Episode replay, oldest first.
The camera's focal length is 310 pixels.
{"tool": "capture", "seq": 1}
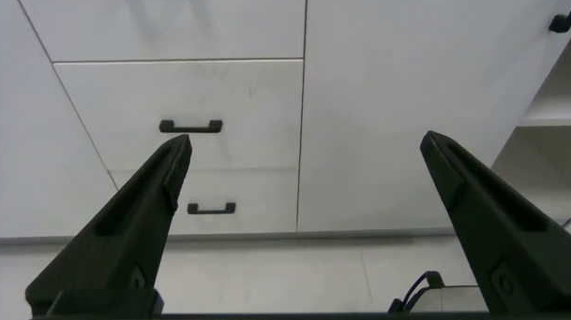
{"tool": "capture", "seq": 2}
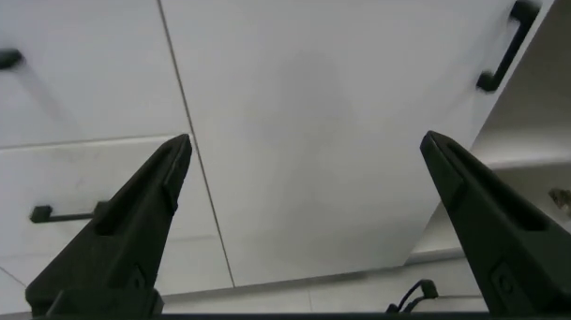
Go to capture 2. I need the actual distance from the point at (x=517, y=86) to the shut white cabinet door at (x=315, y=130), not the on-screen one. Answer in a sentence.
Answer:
A straight line from the point at (x=517, y=86) to the shut white cabinet door at (x=315, y=130) would be 0.589 m long.
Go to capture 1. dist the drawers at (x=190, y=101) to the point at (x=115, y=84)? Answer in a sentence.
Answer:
The point at (x=115, y=84) lies at a distance from the drawers at (x=190, y=101) of about 0.118 m.
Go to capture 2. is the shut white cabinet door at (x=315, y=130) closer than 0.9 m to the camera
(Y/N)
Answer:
Y
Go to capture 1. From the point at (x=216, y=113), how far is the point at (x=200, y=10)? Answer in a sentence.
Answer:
The point at (x=200, y=10) lies at a distance from the point at (x=216, y=113) of about 0.161 m.
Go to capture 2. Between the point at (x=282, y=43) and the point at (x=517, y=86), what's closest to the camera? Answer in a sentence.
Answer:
For the point at (x=282, y=43) versus the point at (x=517, y=86), closer to the camera is the point at (x=282, y=43).
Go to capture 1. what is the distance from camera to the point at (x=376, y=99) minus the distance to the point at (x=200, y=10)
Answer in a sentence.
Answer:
Compared with the point at (x=200, y=10), the point at (x=376, y=99) is farther from the lens by 0.095 m.
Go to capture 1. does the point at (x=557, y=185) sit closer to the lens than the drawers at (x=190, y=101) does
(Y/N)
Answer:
N
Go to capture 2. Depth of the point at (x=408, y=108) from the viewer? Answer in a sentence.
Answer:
The camera is separated from the point at (x=408, y=108) by 0.393 m.
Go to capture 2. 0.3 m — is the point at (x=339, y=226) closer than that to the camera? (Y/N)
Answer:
N
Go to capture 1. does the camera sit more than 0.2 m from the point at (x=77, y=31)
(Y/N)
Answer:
Y
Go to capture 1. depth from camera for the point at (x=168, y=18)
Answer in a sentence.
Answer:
The camera sees the point at (x=168, y=18) at a depth of 0.420 m.
